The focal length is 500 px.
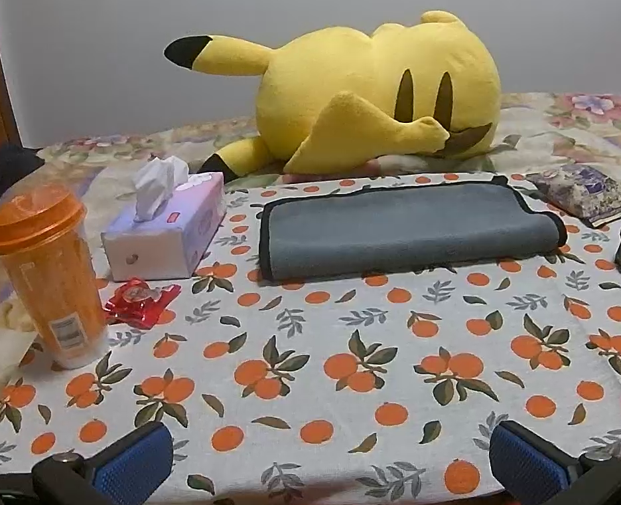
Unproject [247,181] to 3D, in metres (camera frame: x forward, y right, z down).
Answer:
(0.756, -0.098, -0.110)

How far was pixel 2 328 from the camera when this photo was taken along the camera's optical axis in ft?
1.48

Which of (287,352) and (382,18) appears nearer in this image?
(287,352)

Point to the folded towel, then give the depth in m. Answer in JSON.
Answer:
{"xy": [407, 230], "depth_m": 0.487}

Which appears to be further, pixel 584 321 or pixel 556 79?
pixel 556 79

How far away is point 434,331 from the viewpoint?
14.57 inches

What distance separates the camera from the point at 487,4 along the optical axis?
62.32 inches

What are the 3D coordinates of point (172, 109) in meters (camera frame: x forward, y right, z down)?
(1.786, -0.524, -0.550)

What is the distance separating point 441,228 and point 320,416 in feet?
0.83

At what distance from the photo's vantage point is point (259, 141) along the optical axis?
31.56 inches

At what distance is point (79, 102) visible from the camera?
175.0 cm

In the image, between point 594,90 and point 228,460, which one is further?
point 594,90

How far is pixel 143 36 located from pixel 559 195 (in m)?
1.61

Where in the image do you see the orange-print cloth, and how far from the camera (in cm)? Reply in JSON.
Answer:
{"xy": [363, 375], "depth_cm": 33.5}

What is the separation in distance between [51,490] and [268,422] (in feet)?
0.78

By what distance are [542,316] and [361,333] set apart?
151 millimetres

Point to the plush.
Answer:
(369, 93)

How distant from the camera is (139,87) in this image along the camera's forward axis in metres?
1.74

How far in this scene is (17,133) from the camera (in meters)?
1.75

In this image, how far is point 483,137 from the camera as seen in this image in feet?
2.38
